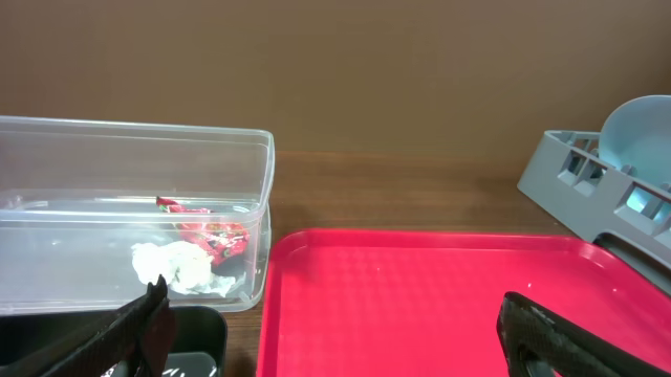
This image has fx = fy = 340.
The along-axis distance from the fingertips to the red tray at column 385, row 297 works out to 6.9 in.
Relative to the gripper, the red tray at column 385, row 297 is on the right.
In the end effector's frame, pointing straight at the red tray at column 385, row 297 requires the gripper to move down.
